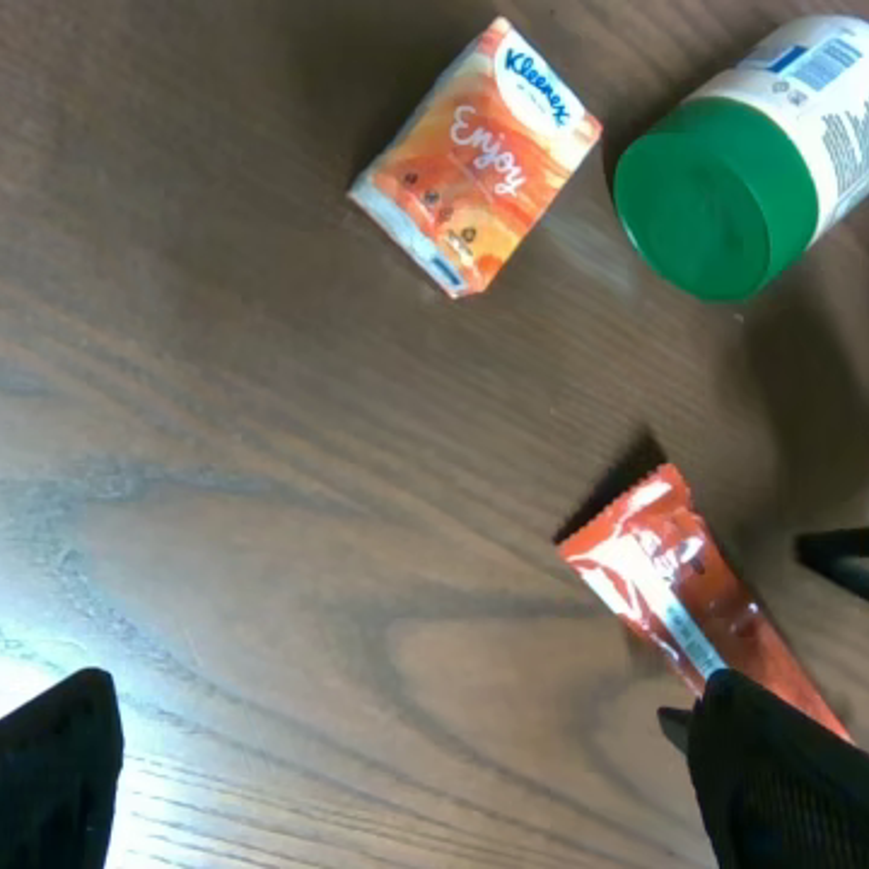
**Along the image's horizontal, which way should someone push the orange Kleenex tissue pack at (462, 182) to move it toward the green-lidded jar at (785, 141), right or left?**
right

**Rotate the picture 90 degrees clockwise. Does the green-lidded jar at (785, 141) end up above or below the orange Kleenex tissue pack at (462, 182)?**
below

